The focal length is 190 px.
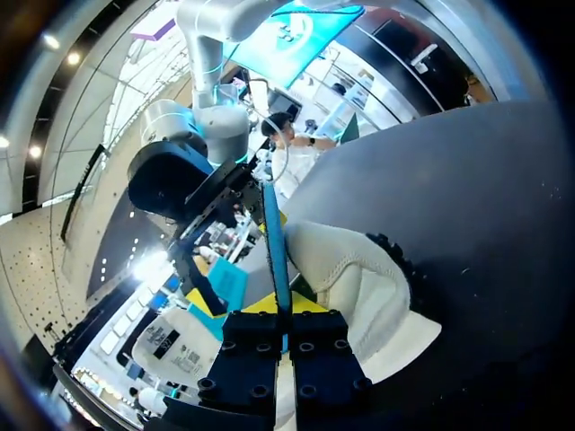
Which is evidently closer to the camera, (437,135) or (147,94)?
(437,135)

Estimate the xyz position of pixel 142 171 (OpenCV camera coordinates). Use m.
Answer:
(-0.120, -0.041, 0.122)

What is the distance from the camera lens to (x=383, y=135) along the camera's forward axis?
37.5 centimetres

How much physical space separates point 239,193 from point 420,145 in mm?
273

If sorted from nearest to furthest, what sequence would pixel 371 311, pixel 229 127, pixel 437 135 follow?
pixel 371 311, pixel 437 135, pixel 229 127

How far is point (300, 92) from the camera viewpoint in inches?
149.79

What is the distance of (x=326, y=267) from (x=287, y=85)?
1371 mm

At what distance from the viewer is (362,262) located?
3.64 inches

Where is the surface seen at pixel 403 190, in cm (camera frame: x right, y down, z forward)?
(15.7, -3.9, 21.6)

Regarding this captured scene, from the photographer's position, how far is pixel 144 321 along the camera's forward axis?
3779mm

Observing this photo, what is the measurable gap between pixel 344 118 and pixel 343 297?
358.5cm

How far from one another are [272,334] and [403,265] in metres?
0.089

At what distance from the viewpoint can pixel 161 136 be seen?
0.637 ft

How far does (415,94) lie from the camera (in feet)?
3.841

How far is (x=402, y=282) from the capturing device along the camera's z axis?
0.091m

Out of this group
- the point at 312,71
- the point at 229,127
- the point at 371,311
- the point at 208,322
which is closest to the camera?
the point at 371,311

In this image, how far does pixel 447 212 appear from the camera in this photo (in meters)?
0.132

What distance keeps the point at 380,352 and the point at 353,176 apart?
1.224ft

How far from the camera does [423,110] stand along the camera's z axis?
1243 millimetres

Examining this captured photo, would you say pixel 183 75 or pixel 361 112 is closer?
pixel 361 112

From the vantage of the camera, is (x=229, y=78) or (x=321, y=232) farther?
(x=229, y=78)

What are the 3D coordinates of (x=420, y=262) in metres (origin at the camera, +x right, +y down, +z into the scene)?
(0.121, 0.038, 0.136)

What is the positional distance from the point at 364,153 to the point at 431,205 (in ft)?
1.010
